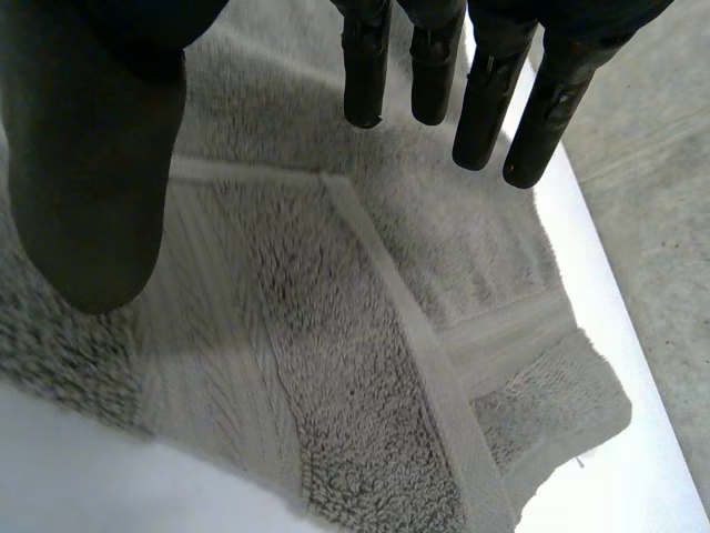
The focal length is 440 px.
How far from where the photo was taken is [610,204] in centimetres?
50.8

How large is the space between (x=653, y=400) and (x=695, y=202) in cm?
20.8

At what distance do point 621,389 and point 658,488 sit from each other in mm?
83

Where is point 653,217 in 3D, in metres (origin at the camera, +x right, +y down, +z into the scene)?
(0.332, -0.050, 0.475)

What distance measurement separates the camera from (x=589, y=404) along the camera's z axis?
0.27m

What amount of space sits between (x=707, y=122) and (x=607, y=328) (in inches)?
9.61

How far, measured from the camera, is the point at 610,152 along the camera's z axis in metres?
0.52

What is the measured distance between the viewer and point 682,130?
0.47 meters

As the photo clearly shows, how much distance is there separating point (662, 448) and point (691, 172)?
0.28 metres

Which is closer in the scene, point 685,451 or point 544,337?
point 544,337

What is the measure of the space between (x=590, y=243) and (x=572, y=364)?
0.833ft

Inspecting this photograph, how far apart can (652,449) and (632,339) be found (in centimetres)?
11.3

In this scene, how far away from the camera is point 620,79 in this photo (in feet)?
1.69

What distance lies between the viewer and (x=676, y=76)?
1.560 feet

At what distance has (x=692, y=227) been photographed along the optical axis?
0.45 meters

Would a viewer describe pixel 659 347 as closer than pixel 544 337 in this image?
No

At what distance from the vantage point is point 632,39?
1.675ft

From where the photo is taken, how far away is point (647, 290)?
1.547ft

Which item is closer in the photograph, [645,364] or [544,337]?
[544,337]

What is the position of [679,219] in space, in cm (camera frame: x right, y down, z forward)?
(34.8, -4.6, 45.8)

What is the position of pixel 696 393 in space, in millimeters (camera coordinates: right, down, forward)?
(344, 130, 431)
